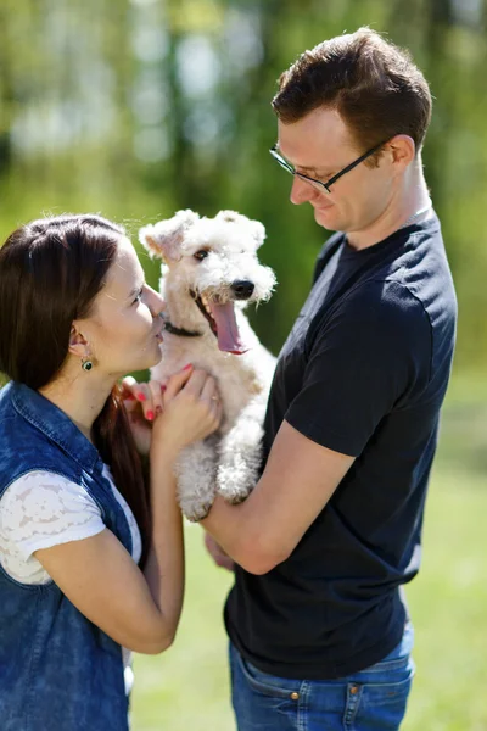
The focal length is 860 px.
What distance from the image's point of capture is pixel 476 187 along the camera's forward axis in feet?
89.8

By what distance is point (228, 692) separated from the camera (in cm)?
587

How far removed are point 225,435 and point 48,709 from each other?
1.13 metres

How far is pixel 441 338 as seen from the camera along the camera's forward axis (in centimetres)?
227

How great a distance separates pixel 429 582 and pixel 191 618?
224 centimetres

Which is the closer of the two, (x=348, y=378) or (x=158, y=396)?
(x=348, y=378)

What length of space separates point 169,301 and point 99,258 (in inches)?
33.0

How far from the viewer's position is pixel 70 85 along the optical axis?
23.4 metres

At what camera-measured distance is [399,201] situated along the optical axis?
8.02ft

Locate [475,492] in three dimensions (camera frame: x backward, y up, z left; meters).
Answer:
(-11.76, -1.73, -3.16)

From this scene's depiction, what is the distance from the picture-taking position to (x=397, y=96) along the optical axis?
7.63ft

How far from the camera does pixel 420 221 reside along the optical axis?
7.98ft

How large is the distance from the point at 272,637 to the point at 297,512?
0.45 meters

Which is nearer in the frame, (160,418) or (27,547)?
(27,547)

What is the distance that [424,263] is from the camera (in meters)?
2.31

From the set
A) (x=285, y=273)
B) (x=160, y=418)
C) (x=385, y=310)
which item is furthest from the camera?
(x=285, y=273)

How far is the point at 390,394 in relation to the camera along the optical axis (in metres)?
2.21

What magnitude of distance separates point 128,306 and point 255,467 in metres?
0.75

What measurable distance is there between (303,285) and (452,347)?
21535 millimetres

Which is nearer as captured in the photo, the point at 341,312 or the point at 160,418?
the point at 341,312

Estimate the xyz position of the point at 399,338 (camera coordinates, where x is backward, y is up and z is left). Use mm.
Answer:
(-2162, 69, -392)

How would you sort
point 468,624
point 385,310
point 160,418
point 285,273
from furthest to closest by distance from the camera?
point 285,273, point 468,624, point 160,418, point 385,310

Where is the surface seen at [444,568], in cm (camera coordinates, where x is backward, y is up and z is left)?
(-839, -197, -196)
